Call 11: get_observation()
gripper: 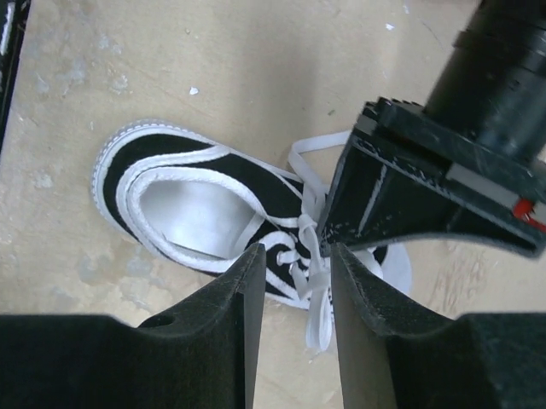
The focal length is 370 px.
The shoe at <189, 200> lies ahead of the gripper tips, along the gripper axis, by 6.2 cm.
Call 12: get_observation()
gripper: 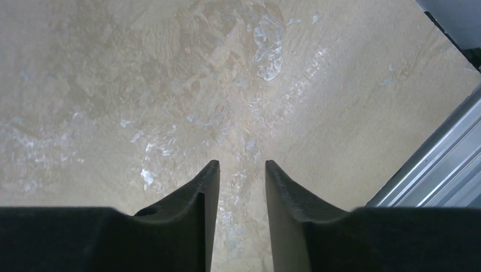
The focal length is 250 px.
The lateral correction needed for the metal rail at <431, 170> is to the right.
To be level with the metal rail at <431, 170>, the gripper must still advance 5.1 cm.
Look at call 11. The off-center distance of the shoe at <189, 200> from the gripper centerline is 6.6 cm left.
